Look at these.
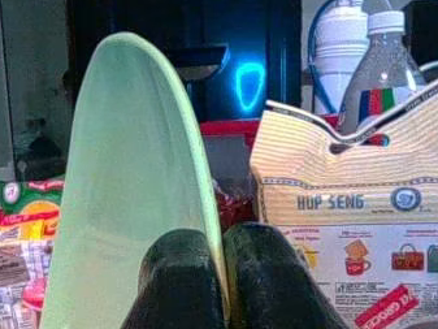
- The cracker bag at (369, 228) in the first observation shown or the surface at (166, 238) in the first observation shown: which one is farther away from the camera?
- the cracker bag at (369, 228) in the first observation shown
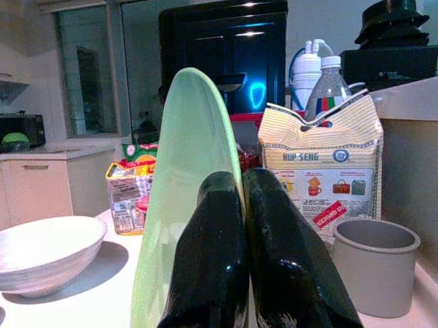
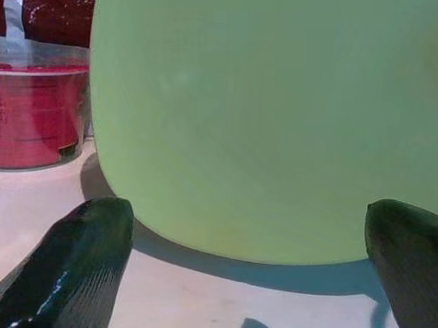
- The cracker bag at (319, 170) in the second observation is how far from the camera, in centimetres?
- I'd say 35 centimeters.
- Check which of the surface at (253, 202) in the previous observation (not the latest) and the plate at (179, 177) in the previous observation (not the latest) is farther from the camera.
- That would be the plate at (179, 177) in the previous observation (not the latest).
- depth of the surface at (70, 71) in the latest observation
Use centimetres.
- Depth: 32 centimeters.
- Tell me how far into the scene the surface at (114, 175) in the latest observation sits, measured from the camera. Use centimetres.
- Roughly 21 centimeters.
